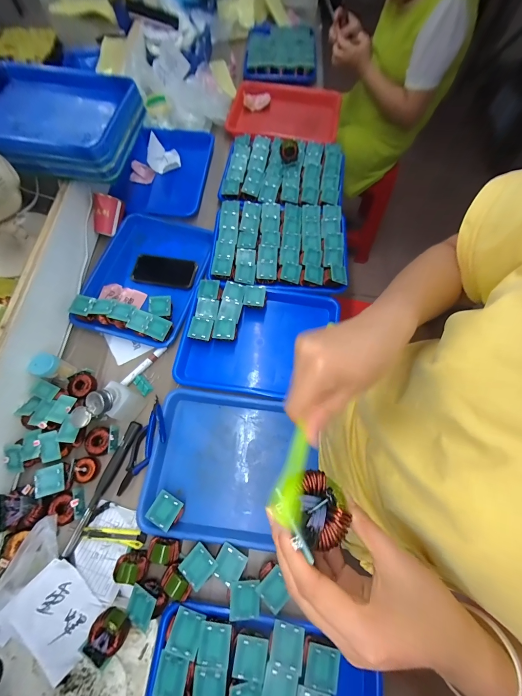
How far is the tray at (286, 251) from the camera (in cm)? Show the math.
Edges: (214, 244), (346, 251)
True span parallel to the image plane ~ 32.5 cm
Span in the image = sqrt((346 - 214)**2 + (251 - 244)**2) = 132 px
Focal length ~ 270 px
Distance from the camera = focal length * true span / span in the image = 270 * 32.5 / 132 = 66.5 cm
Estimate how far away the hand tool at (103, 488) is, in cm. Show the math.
Edges: (138, 422), (62, 558)
True span parallel to the image plane ~ 28.4 cm
Span in the image = sqrt((138 - 62)**2 + (558 - 422)**2) = 156 px
Distance from the camera = focal length * true span / span in the image = 270 * 28.4 / 156 = 49.2 cm
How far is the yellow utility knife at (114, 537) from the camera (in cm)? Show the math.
Edges: (86, 527), (144, 541)
True span parallel to the image plane ~ 10.3 cm
Span in the image = sqrt((144 - 86)**2 + (541 - 527)**2) = 60 px
Distance from the camera = focal length * true span / span in the image = 270 * 10.3 / 60 = 46.4 cm
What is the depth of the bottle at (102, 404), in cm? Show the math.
Edges: (70, 414), (145, 402)
True span parallel to the image plane ~ 13.7 cm
Span in the image = sqrt((145 - 70)**2 + (414 - 402)**2) = 76 px
Distance from the camera = focal length * true span / span in the image = 270 * 13.7 / 76 = 48.7 cm
